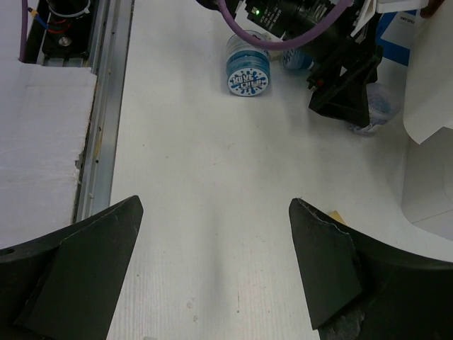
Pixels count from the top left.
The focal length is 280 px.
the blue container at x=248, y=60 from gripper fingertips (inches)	11.3
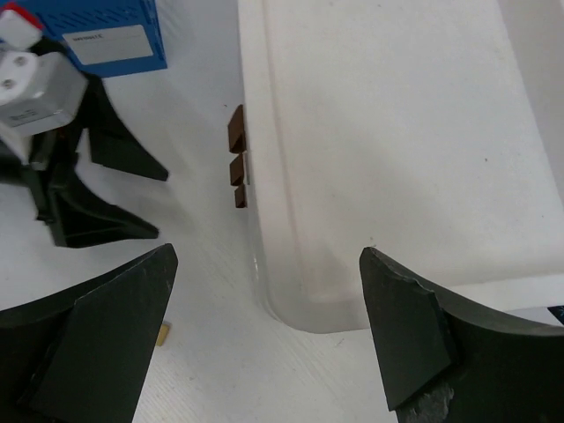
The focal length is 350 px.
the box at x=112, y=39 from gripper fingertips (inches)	15.1
